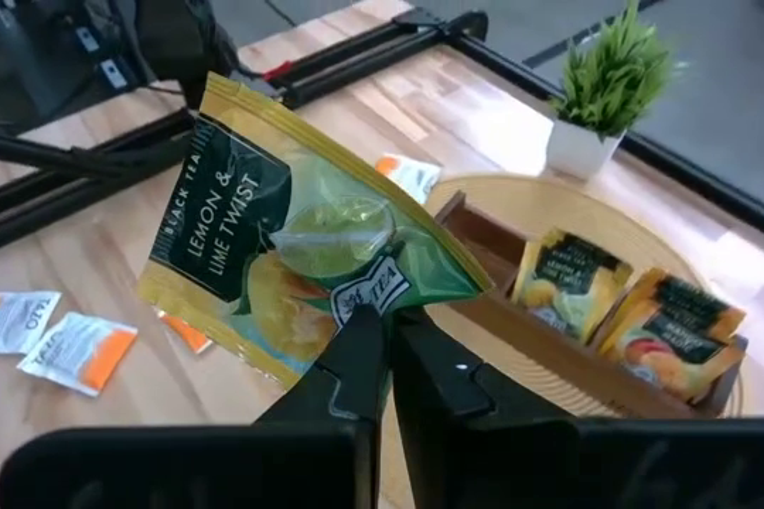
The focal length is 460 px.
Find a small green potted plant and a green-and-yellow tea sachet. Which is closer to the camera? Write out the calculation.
Small green potted plant: pixel (617, 75), depth: about 41.8 cm
Green-and-yellow tea sachet: pixel (297, 239), depth: about 11.2 cm
Compare the depths: 11.2 < 41.8
Answer: green-and-yellow tea sachet
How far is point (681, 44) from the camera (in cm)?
217.5
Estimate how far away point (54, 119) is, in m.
1.58
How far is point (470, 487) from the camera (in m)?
0.06
